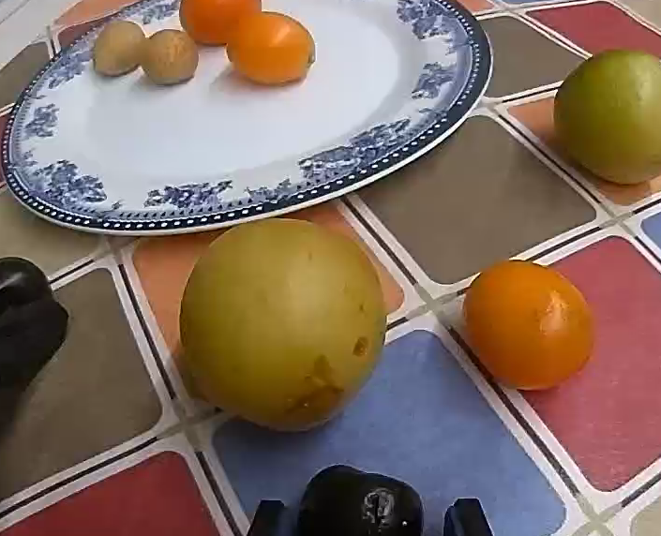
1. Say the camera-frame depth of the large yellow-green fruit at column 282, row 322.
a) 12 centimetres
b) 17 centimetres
a
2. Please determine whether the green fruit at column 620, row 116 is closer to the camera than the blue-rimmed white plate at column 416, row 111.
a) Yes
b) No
a
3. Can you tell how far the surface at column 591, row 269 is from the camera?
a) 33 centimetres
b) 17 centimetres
b
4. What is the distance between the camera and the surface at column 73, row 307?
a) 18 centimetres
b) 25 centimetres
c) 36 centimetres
a
